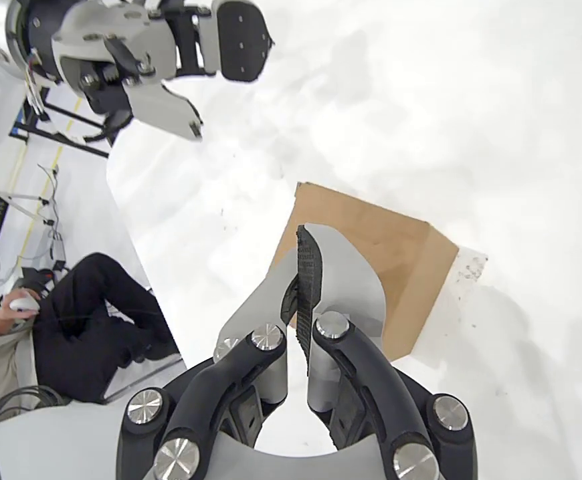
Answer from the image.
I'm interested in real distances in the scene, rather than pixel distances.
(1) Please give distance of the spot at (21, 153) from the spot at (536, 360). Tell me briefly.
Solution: Close to 181.6 in.
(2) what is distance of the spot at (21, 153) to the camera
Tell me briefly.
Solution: 137.7 in, roughly.
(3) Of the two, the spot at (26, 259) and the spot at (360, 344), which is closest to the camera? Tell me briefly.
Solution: The spot at (360, 344), by the look of it.
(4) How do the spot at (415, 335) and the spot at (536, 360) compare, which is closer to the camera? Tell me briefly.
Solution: Should be the spot at (536, 360).
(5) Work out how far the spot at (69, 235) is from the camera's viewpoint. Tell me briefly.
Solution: Estimated at 98.1 in.
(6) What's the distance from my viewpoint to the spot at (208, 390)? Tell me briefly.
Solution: Looks like 2.8 in.
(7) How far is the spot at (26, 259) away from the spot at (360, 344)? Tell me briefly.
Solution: Best guess: 130.6 in.
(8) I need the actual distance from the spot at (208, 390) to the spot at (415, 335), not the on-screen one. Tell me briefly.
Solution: approx 7.0 in
